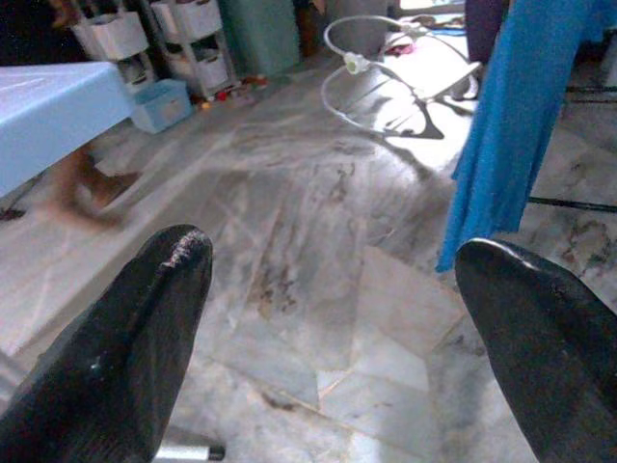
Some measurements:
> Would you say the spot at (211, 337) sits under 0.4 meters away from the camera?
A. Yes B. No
B.
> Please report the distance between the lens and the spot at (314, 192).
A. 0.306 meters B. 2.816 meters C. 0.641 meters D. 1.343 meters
D.
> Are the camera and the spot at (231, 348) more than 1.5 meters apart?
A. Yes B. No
B.
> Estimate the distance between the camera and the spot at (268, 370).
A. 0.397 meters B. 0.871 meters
B.
